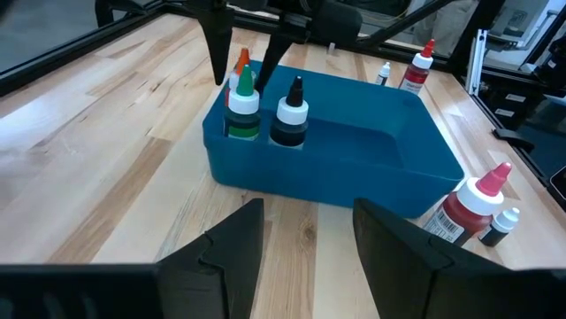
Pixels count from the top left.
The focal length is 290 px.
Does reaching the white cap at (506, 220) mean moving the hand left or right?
Right, no doubt.
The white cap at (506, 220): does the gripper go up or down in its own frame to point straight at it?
Shift down.
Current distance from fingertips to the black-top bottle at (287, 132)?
It measures 15.3 cm.
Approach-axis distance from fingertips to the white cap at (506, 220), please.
14.6 cm or so.
